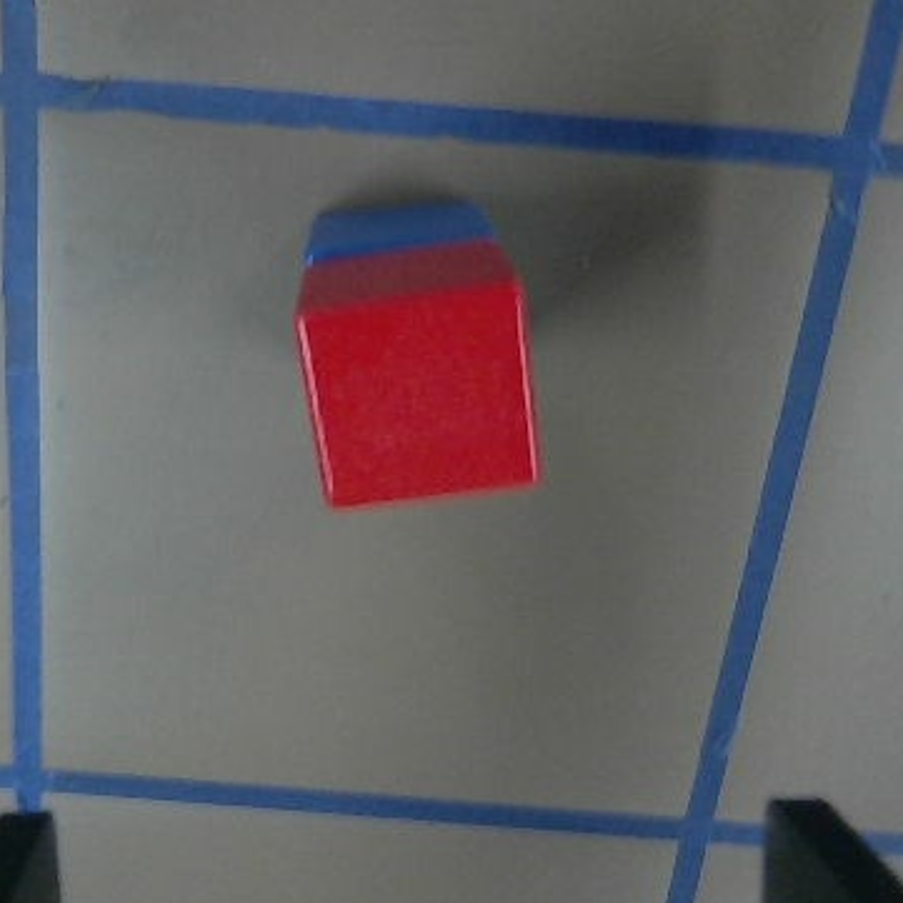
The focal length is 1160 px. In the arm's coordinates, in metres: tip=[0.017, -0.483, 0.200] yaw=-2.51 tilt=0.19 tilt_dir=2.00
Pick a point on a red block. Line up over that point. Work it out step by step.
Red block: pixel (416, 338)
Where the gripper would land: (383, 417)
Offset right in the image ≈ 0.006 m
Offset up in the image ≈ 0.045 m
Image right, in the arm's axes = (cos(yaw), sin(yaw)) = (cos(-2.51), sin(-2.51)) = (-0.807, -0.590)
Image up, in the arm's axes = (-sin(yaw), cos(yaw)) = (0.590, -0.807)
Move = offset right × image right + offset up × image up = 0.006 × (-0.807, -0.590) + 0.045 × (0.590, -0.807) = (0.022, -0.040) m
New position = tip + move = (0.017, -0.483) + (0.022, -0.040) = (0.039, -0.523) m
Distance to move = √(0.022² + (-0.040)²) = 0.046 m
Lined up before moving (within 0.02 m)? 0.046 ≥ 0.02, so no
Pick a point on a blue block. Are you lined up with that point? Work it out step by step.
Blue block: pixel (371, 228)
Where the gripper would land: (383, 417)
Offset right in the image ≈ -0.003 m
Offset up in the image ≈ 0.062 m
Image right, in the arm's axes = (cos(yaw), sin(yaw)) = (cos(-2.51), sin(-2.51)) = (-0.807, -0.590)
Image up, in the arm's axes = (-sin(yaw), cos(yaw)) = (0.590, -0.807)
Move = offset right × image right + offset up × image up = -0.003 × (-0.807, -0.590) + 0.062 × (0.590, -0.807) = (0.039, -0.048) m
New position = tip + move = (0.017, -0.483) + (0.039, -0.048) = (0.056, -0.531) m
Distance to move = √(0.039² + (-0.048)²) = 0.062 m
Lined up (within 0.02 m)? 0.062 ≥ 0.02, so no
